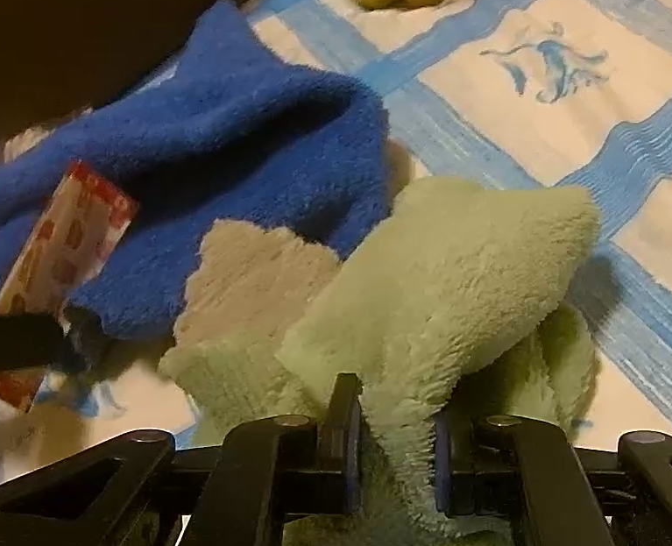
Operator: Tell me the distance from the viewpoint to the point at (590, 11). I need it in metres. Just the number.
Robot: 0.255
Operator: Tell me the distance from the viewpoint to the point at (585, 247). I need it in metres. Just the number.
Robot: 0.139
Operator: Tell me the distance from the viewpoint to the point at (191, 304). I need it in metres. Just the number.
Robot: 0.198
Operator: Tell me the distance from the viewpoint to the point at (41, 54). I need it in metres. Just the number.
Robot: 0.312
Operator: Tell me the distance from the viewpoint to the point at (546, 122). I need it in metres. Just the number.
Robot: 0.228
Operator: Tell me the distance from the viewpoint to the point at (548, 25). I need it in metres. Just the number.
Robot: 0.259
